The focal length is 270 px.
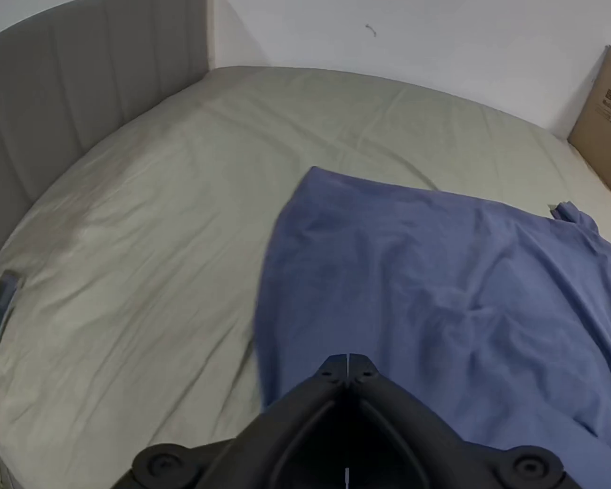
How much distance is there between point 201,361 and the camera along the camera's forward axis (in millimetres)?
200

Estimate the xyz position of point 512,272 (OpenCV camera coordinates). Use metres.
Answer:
(0.237, 0.034, 0.245)

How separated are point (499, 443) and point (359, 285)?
0.194 metres

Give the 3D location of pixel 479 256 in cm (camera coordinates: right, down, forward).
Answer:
(19.6, 1.4, 25.9)

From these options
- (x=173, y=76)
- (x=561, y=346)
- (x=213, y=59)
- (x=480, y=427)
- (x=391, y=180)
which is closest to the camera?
(x=480, y=427)

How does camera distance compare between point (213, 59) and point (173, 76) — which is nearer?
point (173, 76)

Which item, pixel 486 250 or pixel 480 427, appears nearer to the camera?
pixel 480 427

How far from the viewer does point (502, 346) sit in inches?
7.65

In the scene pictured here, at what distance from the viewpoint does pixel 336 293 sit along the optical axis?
23.8cm

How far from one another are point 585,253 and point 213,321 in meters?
0.531

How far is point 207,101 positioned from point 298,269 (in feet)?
1.797

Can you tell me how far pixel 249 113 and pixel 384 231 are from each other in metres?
0.404

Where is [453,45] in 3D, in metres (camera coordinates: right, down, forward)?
(0.470, -0.681, 0.640)

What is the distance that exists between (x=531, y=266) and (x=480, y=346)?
15.0 centimetres

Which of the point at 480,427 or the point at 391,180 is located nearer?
the point at 480,427

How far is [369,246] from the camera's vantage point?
27.1 centimetres

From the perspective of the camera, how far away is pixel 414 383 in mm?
183

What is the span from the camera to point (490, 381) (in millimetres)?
177

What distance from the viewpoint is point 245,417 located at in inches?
6.78

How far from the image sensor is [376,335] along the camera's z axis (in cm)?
21.1

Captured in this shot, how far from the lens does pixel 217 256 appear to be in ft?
0.891

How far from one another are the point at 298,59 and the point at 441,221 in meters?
0.850

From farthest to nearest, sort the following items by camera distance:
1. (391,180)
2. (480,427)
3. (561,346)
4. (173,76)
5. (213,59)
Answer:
(213,59), (173,76), (391,180), (561,346), (480,427)
